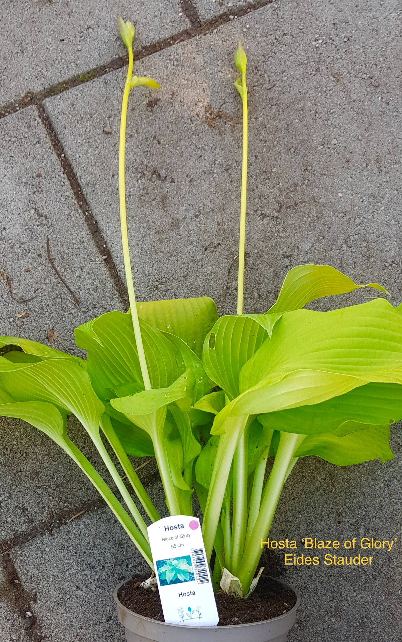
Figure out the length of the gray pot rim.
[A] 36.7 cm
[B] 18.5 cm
[B]
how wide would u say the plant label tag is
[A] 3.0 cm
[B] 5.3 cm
[B]
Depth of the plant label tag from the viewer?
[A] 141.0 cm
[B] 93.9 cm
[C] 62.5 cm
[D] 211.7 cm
[C]
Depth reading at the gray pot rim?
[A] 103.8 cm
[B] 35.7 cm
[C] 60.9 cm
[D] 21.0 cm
[C]
